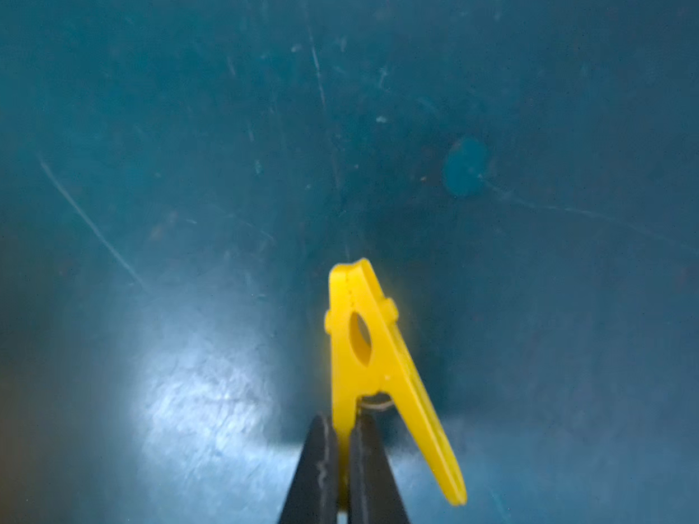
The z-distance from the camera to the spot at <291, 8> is 4 in.
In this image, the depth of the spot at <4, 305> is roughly 4 in.
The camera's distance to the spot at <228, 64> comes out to 4 in.
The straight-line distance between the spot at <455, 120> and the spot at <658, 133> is 2 in.
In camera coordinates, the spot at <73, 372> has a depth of 4 in.
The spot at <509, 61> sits 4 in from the camera.
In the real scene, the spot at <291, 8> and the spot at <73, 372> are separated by 5 in, point to point.
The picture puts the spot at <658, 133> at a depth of 4 in.
